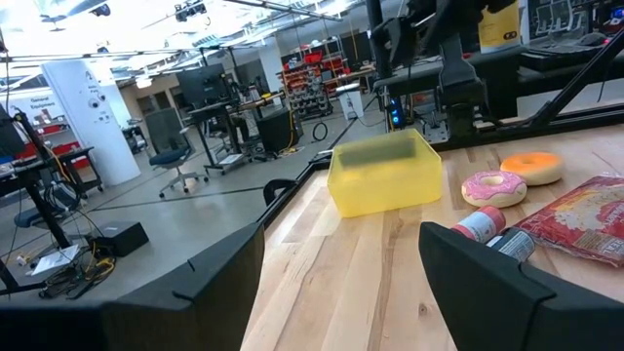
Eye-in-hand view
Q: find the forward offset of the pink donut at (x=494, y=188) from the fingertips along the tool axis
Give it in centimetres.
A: 31.2 cm more.
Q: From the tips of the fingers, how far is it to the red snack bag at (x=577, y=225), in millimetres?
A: Approximately 354 mm.
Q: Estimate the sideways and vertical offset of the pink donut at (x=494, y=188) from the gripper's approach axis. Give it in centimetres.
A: The alignment correction needed for the pink donut at (x=494, y=188) in the gripper's own frame is 24.1 cm to the right and 10.8 cm down.
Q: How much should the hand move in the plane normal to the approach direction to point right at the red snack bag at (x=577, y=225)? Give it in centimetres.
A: It's 27.1 cm to the right and 10.6 cm down in the gripper's frame.
